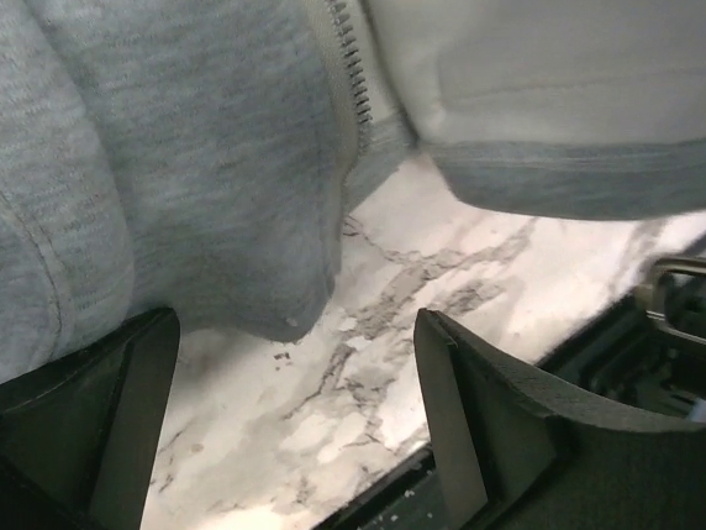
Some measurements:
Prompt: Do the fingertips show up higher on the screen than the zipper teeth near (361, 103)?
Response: No.

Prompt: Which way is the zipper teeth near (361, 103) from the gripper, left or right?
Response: My answer: right.

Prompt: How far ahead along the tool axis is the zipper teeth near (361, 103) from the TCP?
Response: 5.3 centimetres or so.

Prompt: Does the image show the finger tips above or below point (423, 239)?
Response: In the image, the finger tips are below point (423, 239).

